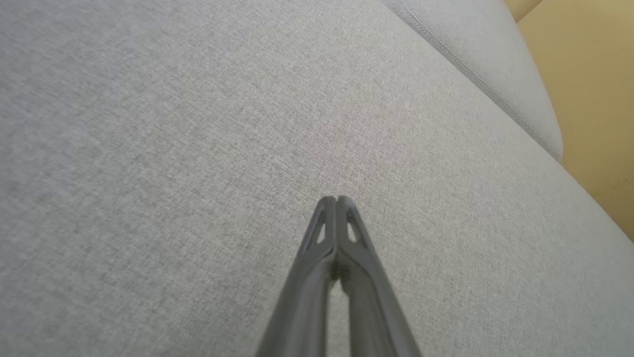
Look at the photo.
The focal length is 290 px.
What's the distance to the spot at pixel [568, 186] from the camera position? Use a full sentence. -> The z-distance from the camera to the spot at pixel [568, 186] is 35.0 cm.
how far away is the spot at pixel [420, 44] from the camera in this shot
Use a full sentence. -> Measured from the camera, the spot at pixel [420, 44] is 33.7 cm away.
The spot at pixel [289, 135] and the spot at pixel [444, 198]: which of them is farther from the lens? Use a full sentence. -> Between the spot at pixel [289, 135] and the spot at pixel [444, 198], the object deeper in the scene is the spot at pixel [444, 198].
How far is it from the spot at pixel [518, 15] over to the spot at pixel [444, 198]? Reply in plain English. -> Straight-line distance, the spot at pixel [518, 15] to the spot at pixel [444, 198]: 173.5 cm.
How far would I have to move to get from the spot at pixel [155, 74] to the spot at pixel [289, 135] in a straight line? Use a full sentence. -> The actual distance between the spot at pixel [155, 74] and the spot at pixel [289, 135] is close to 7.1 cm.
Please tell me the depth of the spot at pixel [518, 15] as seen from the camera. Use a full sentence. -> Measured from the camera, the spot at pixel [518, 15] is 138.2 cm away.
Give the depth of the spot at pixel [290, 203] relative to the camera. Use a full sentence. -> The spot at pixel [290, 203] is at a depth of 14.5 cm.
Depth reading at the spot at pixel [155, 74]? Use a full sentence. -> The camera is separated from the spot at pixel [155, 74] by 14.4 cm.
